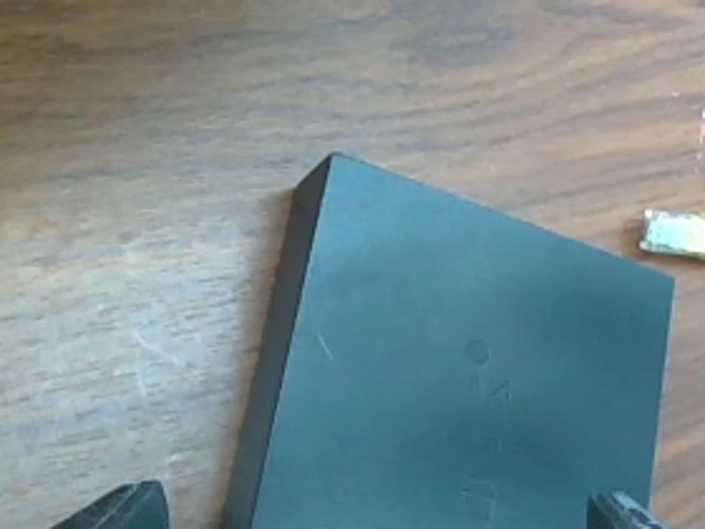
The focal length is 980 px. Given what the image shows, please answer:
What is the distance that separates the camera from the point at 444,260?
0.230 metres

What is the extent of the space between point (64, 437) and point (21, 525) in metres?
0.020

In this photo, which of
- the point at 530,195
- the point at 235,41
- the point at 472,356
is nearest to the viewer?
the point at 472,356

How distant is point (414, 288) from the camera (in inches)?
8.87

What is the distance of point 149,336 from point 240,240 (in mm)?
32

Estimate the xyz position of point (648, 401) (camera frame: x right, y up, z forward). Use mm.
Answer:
(75, -35, 241)

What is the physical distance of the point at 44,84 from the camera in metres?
0.231

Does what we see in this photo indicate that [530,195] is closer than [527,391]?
No

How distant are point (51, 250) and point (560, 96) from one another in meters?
0.149

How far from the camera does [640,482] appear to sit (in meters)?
0.235

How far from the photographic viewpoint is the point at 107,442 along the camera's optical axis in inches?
8.53

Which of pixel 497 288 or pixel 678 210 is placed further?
pixel 678 210

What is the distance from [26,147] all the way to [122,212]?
2.5 cm

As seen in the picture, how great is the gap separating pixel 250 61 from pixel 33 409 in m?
0.100

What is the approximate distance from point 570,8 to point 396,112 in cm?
7.1

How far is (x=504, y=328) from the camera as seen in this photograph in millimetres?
232

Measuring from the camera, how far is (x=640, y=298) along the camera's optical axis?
0.248 m

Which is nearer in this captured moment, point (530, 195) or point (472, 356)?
point (472, 356)

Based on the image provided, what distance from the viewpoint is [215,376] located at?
0.229 metres

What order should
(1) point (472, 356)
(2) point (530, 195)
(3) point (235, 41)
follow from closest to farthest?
(1) point (472, 356), (3) point (235, 41), (2) point (530, 195)

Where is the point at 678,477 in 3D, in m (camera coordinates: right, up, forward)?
(0.093, -0.061, 0.270)

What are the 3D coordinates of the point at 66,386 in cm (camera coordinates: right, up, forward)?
(-6.2, -2.7, 21.7)

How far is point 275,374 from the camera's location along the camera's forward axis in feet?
0.702
